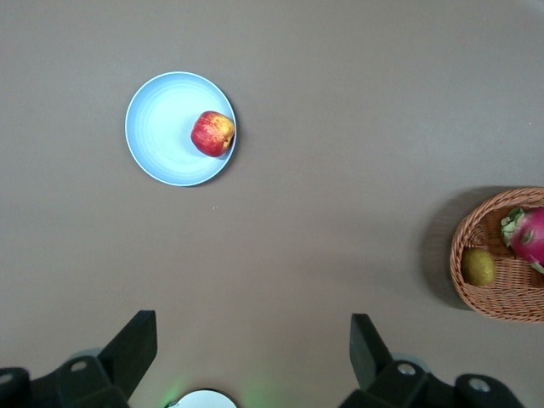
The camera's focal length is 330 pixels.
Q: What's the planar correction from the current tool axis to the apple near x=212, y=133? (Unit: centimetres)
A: The gripper should go 9.2 centimetres left and 15.0 centimetres up.
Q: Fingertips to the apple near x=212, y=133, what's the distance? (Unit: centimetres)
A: 43.0 centimetres away.
